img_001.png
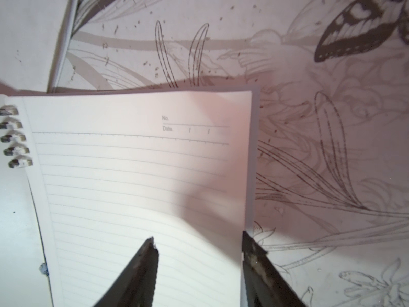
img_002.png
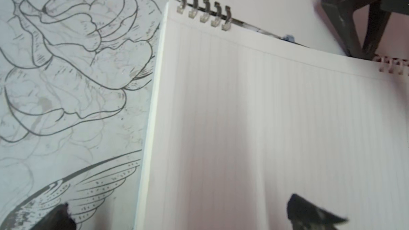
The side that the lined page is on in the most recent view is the right.
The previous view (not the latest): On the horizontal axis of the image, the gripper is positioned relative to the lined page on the right.
